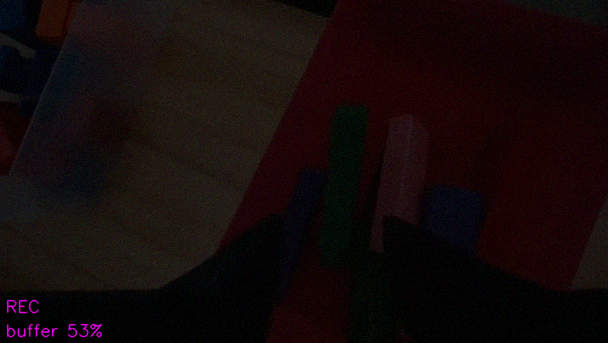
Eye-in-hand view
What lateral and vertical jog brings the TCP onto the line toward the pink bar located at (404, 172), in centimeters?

Just 3.8 centimetres right and 0.2 centimetres up.

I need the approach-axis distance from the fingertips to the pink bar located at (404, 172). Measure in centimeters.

5.0 centimetres from the fingertips.

